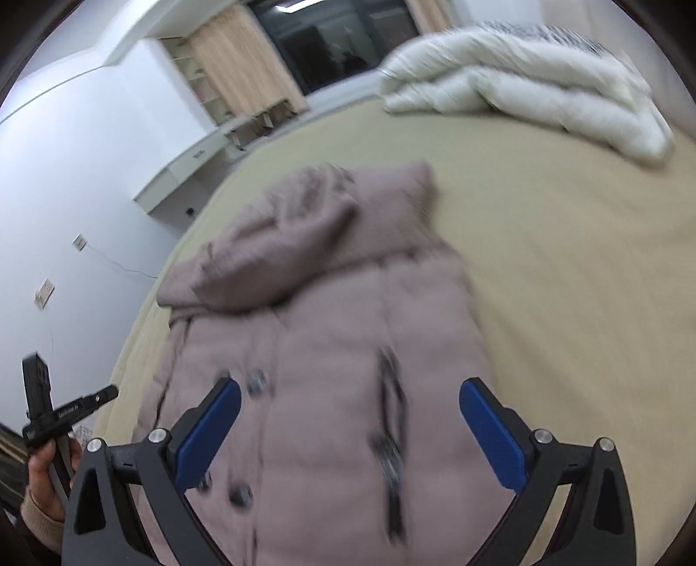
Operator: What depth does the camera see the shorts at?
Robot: I don't see any shorts in this image.
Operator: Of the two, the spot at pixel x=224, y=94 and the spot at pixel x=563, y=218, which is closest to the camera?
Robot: The spot at pixel x=563, y=218 is closer.
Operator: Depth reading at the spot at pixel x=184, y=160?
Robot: 144.7 cm.
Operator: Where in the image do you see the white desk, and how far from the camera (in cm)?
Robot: x=187, y=174, 148.3 cm
